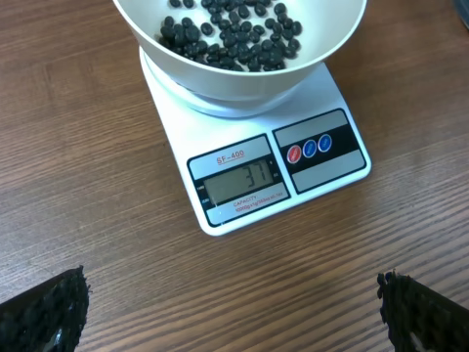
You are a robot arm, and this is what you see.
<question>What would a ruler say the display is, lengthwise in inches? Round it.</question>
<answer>2 inches</answer>
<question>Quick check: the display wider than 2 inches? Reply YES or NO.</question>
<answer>NO</answer>
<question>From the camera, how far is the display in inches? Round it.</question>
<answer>10 inches</answer>
